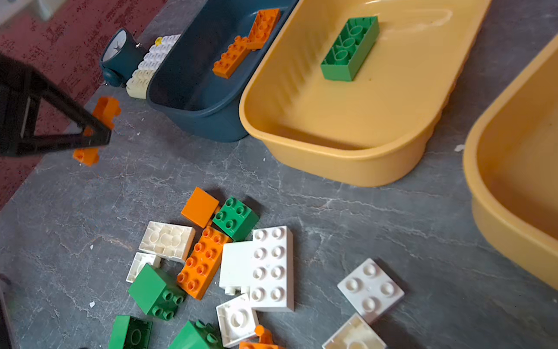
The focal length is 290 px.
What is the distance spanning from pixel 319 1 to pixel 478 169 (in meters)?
0.25

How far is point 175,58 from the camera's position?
0.40m

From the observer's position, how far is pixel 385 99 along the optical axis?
0.31 metres

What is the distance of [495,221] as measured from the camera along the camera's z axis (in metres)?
0.17

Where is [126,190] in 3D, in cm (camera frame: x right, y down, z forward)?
(-22.0, 2.0, 38.8)

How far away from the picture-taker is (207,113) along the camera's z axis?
297 millimetres

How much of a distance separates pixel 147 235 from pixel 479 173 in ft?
0.95

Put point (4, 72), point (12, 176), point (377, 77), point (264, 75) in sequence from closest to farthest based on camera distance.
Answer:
1. point (4, 72)
2. point (264, 75)
3. point (377, 77)
4. point (12, 176)

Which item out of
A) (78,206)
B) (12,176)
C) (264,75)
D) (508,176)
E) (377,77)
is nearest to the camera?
(508,176)

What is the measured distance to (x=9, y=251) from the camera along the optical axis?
0.43m

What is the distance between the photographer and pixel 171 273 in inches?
11.49

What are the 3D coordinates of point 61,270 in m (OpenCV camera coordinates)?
(-0.307, 0.125, 0.355)

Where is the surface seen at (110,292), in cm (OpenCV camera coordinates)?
(-19.9, 12.9, 30.5)

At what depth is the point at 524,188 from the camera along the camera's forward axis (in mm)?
226

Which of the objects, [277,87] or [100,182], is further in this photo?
[100,182]

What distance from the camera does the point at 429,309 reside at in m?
0.21

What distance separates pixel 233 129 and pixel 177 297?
0.586 feet

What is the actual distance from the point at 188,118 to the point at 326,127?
0.15 metres

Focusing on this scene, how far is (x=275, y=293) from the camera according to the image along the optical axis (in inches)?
8.83

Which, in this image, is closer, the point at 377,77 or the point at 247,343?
the point at 247,343

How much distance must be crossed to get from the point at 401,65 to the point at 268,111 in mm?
134

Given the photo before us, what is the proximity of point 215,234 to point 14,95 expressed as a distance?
194mm

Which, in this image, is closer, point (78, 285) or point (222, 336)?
point (222, 336)
